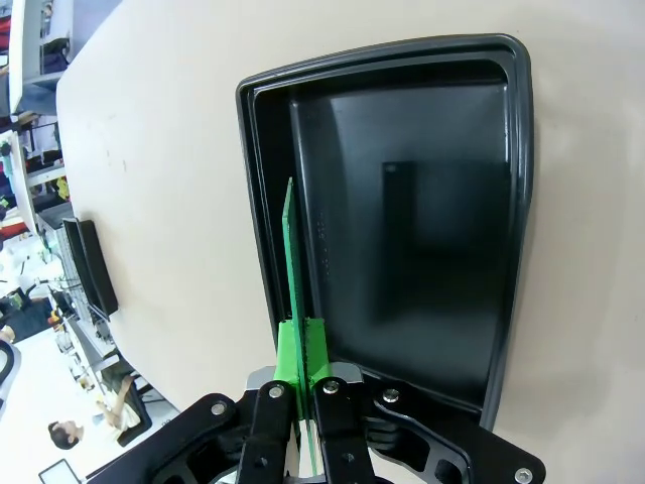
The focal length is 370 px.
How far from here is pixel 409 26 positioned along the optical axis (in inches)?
5.35

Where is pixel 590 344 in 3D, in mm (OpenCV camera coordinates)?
(119, 42, 130)

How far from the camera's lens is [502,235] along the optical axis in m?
0.14

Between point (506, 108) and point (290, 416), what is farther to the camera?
point (506, 108)

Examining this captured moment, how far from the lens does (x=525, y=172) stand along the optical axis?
4.09 inches

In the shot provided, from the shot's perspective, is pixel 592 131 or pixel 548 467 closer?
pixel 592 131

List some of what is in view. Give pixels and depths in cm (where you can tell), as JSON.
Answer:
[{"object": "bare black tray", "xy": [521, 202], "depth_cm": 10.9}, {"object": "BCB", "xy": [290, 257]}]

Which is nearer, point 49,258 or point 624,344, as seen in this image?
point 624,344

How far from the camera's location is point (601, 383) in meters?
0.13

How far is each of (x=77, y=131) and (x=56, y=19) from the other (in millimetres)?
4023

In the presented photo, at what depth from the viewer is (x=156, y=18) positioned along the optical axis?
9.65 inches

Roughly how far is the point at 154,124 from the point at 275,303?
0.21 metres

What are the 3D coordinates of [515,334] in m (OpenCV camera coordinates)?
(0.090, 0.039, 0.154)

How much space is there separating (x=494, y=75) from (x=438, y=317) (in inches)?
4.55

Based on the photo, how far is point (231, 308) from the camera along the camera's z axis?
0.994 feet

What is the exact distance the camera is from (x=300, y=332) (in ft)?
0.41

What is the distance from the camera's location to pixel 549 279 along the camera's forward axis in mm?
136

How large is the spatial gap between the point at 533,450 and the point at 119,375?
9.177 ft
